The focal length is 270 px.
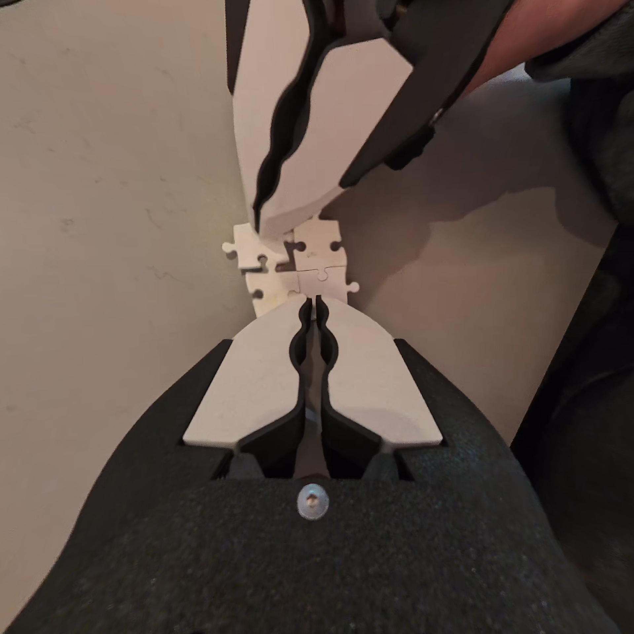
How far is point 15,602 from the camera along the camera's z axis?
0.401 ft

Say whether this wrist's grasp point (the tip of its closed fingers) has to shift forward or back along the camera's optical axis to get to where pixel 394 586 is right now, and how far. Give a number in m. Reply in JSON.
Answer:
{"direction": "back", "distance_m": 0.104}

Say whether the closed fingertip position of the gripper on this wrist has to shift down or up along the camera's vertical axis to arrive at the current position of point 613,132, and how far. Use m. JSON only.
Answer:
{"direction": "up", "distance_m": 0.098}

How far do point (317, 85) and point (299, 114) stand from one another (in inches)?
0.96

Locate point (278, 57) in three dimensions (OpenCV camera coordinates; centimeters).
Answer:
(-1.3, -9.1, 9.4)

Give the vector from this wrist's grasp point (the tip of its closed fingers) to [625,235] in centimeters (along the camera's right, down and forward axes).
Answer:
(20.9, -4.5, 3.5)

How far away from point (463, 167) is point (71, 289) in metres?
0.236

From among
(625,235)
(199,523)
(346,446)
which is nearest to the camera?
(199,523)

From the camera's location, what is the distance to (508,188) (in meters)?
0.173

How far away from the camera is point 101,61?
0.479ft

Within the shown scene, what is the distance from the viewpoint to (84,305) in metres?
0.136

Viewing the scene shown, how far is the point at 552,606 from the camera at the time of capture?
0.038 metres

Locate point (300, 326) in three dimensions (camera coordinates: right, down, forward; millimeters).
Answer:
(-6, 4, 101)

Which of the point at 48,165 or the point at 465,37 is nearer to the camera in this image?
the point at 465,37

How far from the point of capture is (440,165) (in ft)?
0.551

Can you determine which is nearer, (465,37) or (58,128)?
(465,37)

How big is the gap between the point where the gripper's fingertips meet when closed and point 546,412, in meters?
0.161

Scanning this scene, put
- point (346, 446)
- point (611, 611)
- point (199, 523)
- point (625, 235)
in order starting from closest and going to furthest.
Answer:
1. point (199, 523)
2. point (346, 446)
3. point (611, 611)
4. point (625, 235)

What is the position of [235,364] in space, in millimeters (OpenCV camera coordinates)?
(-26, 15, 85)

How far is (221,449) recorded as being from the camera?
0.203 ft

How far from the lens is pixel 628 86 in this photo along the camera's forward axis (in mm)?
143

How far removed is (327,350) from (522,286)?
0.147 metres

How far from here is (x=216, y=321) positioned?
5.66 inches

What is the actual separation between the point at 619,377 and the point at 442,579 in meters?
0.187

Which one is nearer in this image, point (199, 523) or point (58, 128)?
point (199, 523)

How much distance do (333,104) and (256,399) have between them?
0.101 m

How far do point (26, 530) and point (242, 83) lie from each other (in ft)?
0.723
